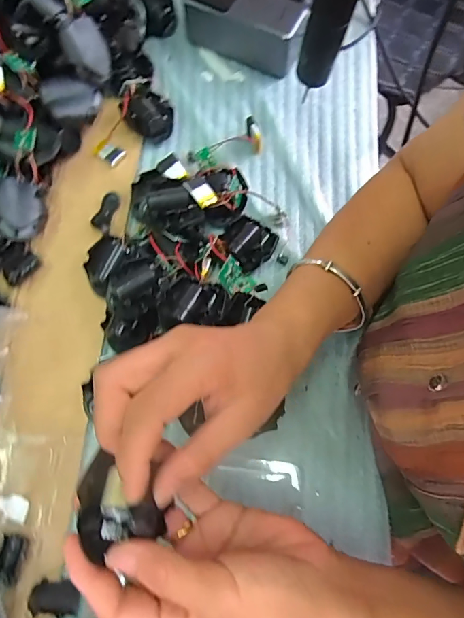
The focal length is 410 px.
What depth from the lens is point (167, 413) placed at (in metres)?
0.20

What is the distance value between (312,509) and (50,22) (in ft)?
1.72

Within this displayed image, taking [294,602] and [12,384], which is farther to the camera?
[12,384]

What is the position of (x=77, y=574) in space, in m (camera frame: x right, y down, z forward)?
(-0.078, 0.136, 0.200)

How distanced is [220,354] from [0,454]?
25.5cm

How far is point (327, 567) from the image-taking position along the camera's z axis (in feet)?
0.71

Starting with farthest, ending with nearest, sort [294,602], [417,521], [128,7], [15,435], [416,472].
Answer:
[128,7], [15,435], [417,521], [416,472], [294,602]

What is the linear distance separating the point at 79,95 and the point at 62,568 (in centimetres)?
45.2

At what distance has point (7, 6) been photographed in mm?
446

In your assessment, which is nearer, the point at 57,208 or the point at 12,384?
the point at 12,384

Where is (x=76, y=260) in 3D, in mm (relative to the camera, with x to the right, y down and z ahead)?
(-150, -44, 406)

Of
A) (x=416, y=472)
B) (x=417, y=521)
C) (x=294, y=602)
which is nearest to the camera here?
(x=294, y=602)

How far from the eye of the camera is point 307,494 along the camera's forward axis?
13.44 inches

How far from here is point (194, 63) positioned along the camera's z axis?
1.680 feet

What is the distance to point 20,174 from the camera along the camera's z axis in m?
0.43

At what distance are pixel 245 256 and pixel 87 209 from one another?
17.1 centimetres

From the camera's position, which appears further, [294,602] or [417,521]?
[417,521]

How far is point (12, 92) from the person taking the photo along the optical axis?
1.398ft

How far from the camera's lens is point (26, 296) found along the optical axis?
1.331 feet

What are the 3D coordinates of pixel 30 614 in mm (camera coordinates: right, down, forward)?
(-158, 241, 306)

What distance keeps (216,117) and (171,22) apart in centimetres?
13.9

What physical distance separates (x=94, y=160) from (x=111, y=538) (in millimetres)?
385

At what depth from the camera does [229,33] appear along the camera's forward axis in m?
0.48
